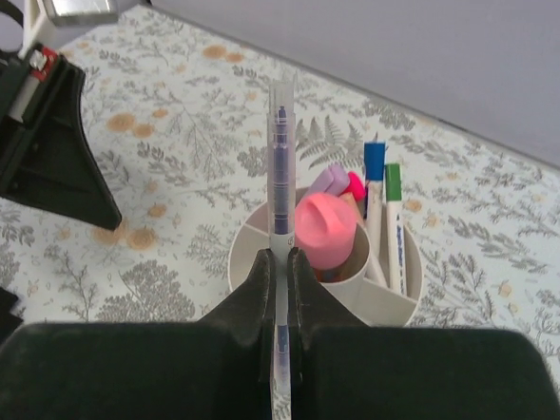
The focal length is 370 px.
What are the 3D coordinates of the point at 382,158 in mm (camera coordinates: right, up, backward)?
(82, 41, -297)

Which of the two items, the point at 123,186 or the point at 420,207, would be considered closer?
the point at 420,207

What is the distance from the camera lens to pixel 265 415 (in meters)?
0.069

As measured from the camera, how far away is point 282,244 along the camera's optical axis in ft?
0.460

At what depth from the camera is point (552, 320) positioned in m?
0.343

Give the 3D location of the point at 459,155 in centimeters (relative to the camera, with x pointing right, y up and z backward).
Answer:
(22.8, 6.9, -46.7)

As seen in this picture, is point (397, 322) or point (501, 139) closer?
point (397, 322)

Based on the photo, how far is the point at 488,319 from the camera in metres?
0.346

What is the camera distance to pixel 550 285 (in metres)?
0.362

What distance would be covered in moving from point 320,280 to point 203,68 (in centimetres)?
45.9

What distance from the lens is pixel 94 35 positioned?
0.667 m

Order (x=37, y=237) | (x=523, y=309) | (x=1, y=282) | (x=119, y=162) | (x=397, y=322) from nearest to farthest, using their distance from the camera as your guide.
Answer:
(x=397, y=322) → (x=523, y=309) → (x=1, y=282) → (x=37, y=237) → (x=119, y=162)

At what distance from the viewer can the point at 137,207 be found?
0.440m

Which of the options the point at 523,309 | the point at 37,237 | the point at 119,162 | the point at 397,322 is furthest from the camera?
the point at 119,162

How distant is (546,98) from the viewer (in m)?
0.432

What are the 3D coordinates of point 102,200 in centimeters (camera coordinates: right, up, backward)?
(-13.5, 0.8, -28.5)

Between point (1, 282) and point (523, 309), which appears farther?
point (1, 282)

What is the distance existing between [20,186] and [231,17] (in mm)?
511

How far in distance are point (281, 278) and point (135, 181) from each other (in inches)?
15.77

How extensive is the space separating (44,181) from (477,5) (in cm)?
46.5

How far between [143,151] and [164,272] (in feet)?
0.606

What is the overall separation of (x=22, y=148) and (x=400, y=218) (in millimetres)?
271

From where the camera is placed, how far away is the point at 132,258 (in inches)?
15.78
